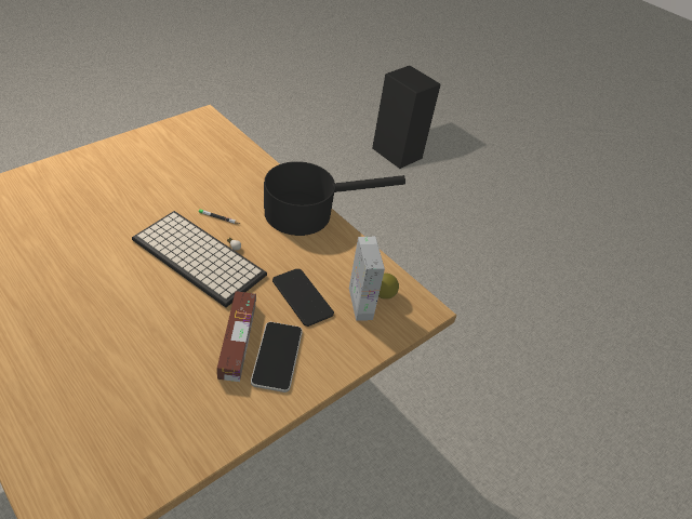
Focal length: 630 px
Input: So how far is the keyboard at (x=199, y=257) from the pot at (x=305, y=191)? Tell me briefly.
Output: They're about 0.36 m apart.
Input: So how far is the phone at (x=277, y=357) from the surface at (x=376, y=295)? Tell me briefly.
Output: They're about 0.24 m apart.
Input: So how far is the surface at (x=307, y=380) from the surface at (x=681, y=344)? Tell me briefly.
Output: They're about 1.90 m apart.
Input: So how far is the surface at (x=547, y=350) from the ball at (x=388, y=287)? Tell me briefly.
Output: They're about 1.29 m apart.
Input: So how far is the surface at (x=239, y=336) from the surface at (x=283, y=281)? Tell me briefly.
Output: They're about 0.20 m apart.
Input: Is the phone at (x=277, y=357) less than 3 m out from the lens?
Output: Yes.
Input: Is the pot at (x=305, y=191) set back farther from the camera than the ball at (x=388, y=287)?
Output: Yes.
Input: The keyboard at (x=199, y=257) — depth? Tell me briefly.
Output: Depth: 1.39 m.
